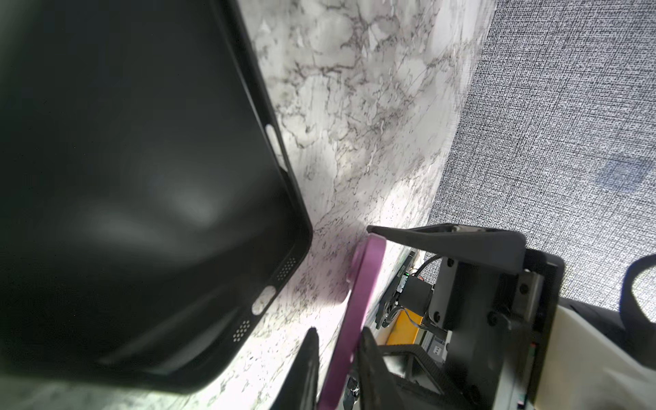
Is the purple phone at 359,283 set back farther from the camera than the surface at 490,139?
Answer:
No.
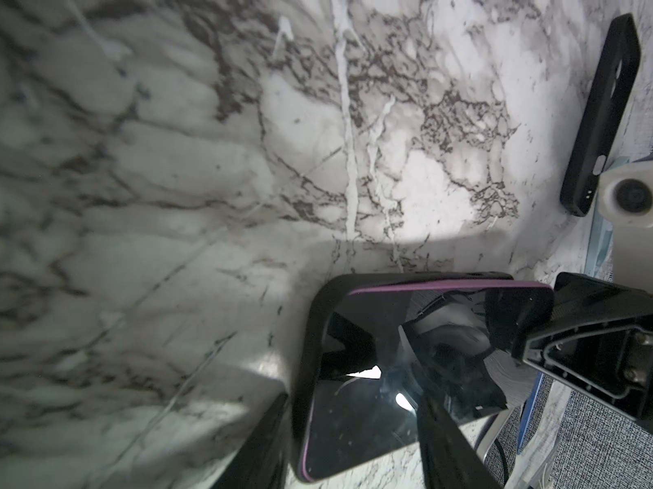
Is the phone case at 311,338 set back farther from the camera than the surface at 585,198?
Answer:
No.
